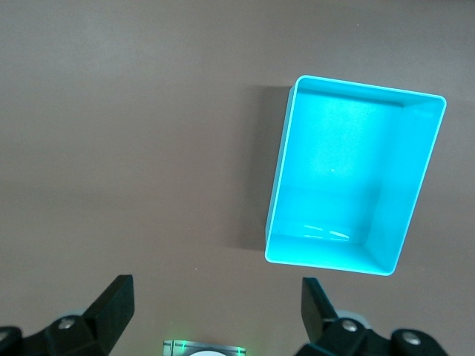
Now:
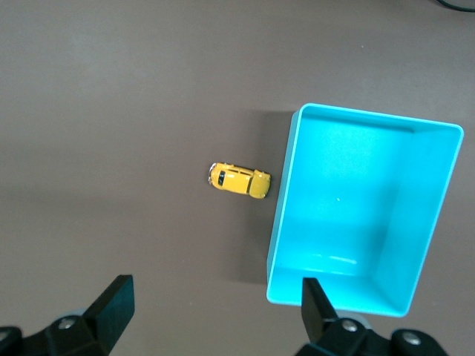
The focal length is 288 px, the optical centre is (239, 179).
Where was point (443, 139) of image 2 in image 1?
[429, 110]
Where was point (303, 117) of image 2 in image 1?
[299, 91]
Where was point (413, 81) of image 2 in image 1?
[403, 58]
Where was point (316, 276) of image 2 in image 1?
[311, 242]
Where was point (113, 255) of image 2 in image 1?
[122, 223]
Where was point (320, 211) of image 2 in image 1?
[315, 181]
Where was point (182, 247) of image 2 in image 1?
[186, 215]
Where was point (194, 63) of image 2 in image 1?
[197, 40]
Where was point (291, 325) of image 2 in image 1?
[288, 289]
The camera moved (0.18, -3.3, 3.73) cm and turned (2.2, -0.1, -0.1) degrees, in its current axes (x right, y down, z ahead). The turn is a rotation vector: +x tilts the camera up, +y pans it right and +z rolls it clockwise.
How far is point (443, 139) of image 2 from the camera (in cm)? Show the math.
Match in image 1: (429, 110)
Lens distortion: small
With the camera's turn undone = (429, 110) rotated by (-2.2, 0.1, 0.1) degrees = (428, 122)
Disparity in y = 122 - 139 = -17 px
Pixels from centre = 122 - 179 = -57 px
Depth = (focal length * move down - pixels from centre * move ahead) / disparity = (288 * (-3.3) - (-57) * 3.73) / (-17) = (-950.4 - (-212.61)) / (-17) = -737.79 / (-17) = 43.4 cm
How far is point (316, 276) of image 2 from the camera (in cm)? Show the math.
Match in image 1: (311, 242)
Lens distortion: small
With the camera's turn undone = (311, 242) rotated by (-2.2, 0.1, 0.1) degrees = (312, 254)
Disparity in y = 254 - 276 = -22 px
Pixels from centre = 254 - 179 = 75 px
Depth = (focal length * move down - pixels from centre * move ahead) / disparity = (288 * (-3.3) - 75 * 3.73) / (-22) = (-950.4 - 279.75) / (-22) = -1230.15 / (-22) = 55.9 cm
